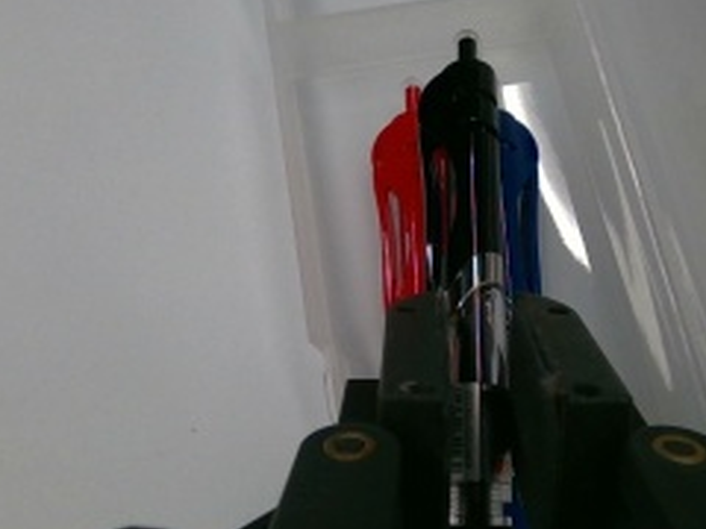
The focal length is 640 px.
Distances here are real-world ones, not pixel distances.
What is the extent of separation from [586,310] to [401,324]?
0.07 metres

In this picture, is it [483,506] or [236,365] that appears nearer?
[483,506]

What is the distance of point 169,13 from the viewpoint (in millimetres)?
178

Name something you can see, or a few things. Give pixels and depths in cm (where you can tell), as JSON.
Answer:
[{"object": "clear plastic case", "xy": [301, 166]}, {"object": "blue pen", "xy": [522, 177], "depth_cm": 14.0}, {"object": "red pen", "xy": [398, 195], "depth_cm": 12.8}, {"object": "black pen", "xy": [466, 210], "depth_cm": 9.9}]

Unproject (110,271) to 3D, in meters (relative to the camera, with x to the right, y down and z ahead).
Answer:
(-0.056, 0.002, 0.155)

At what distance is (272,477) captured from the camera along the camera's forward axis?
0.14 meters

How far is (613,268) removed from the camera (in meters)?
0.14

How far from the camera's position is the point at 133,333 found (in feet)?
0.49

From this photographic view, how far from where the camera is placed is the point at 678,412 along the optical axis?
132 mm

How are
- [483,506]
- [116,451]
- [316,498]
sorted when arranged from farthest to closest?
[116,451]
[483,506]
[316,498]

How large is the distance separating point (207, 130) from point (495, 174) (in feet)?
0.29

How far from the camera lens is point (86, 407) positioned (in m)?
0.14

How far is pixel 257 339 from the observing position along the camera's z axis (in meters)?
0.15

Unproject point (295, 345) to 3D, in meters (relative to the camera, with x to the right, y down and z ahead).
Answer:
(-0.013, 0.018, 0.145)

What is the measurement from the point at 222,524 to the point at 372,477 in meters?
0.08

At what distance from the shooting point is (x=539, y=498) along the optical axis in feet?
0.24

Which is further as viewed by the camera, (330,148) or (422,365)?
(330,148)

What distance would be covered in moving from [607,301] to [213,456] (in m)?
0.09
